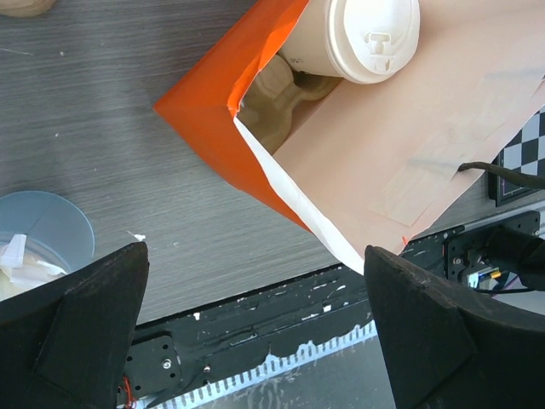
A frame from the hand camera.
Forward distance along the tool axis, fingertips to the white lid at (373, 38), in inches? about 7.9 in
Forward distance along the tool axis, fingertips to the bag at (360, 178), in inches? about 3.5 in
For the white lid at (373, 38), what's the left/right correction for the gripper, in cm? right: 9.0 cm
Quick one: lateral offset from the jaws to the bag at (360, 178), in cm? right: 6.9 cm
